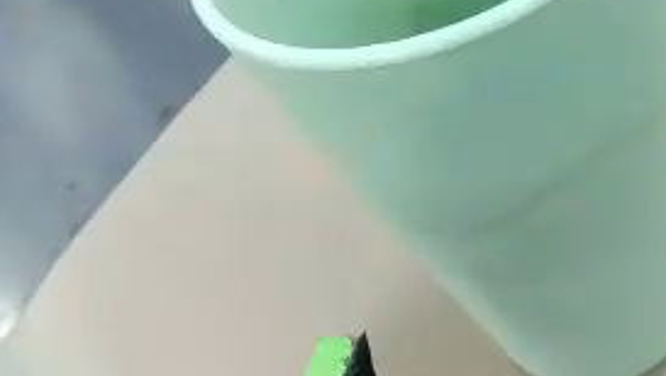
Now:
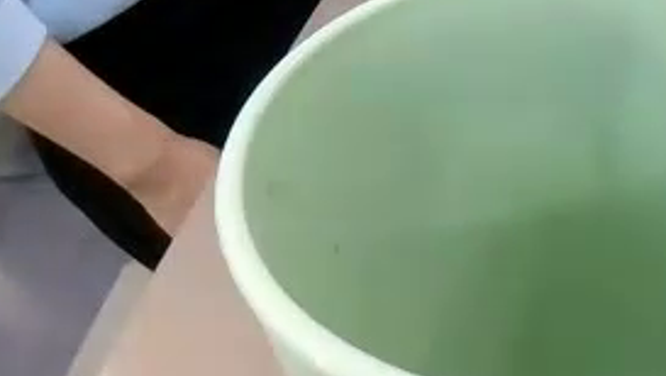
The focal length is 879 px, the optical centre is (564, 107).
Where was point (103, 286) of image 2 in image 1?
out of view
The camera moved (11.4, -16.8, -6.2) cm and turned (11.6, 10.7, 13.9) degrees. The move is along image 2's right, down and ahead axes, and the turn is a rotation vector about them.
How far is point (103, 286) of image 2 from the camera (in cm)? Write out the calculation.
Match in image 1: out of view, so can't triangulate
Depth ≈ 173.0 cm
